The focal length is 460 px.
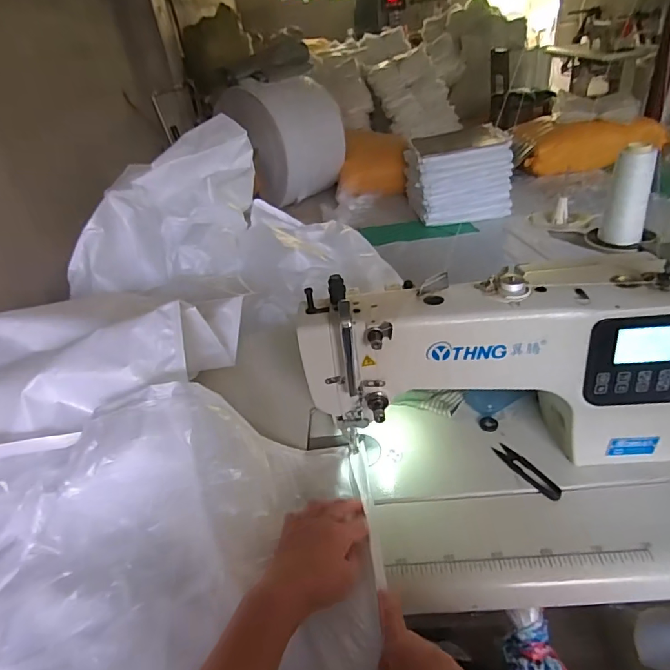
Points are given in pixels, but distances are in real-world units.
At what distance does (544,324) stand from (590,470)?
209 mm

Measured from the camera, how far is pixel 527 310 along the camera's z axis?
1.590 ft

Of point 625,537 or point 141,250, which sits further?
point 141,250

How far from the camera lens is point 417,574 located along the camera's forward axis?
49.4 cm

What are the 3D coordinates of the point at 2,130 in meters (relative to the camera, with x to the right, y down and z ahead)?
(-1.294, -0.797, 1.799)

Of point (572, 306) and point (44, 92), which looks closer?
point (572, 306)

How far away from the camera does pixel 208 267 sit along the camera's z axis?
1.239 meters

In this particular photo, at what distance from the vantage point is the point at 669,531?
49.5cm

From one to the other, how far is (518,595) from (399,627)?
151 millimetres

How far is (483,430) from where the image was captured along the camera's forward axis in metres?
0.651

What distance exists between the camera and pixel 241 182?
1.466 meters

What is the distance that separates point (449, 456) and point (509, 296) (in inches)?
9.14

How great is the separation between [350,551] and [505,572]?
0.549 feet

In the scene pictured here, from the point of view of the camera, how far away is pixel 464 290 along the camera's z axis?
518mm

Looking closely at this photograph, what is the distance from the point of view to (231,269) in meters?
1.277

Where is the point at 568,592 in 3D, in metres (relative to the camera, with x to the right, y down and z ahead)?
(0.237, 0.260, 0.468)

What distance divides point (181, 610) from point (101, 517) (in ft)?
0.492

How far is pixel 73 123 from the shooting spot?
2218mm

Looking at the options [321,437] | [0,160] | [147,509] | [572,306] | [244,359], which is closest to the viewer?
[572,306]

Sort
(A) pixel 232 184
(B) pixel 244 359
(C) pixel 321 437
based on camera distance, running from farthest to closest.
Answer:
1. (A) pixel 232 184
2. (B) pixel 244 359
3. (C) pixel 321 437

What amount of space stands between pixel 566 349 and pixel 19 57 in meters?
2.394

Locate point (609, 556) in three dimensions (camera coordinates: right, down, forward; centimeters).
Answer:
(28.9, 23.3, 48.8)

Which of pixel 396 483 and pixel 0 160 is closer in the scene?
pixel 396 483
